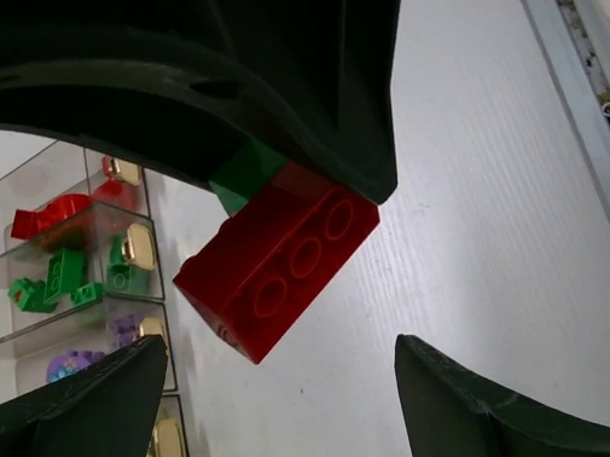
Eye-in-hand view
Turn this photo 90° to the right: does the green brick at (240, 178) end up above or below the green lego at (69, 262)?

below

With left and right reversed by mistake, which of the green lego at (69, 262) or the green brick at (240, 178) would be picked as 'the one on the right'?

the green lego

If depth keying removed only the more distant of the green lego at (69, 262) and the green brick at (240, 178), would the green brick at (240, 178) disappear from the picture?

no

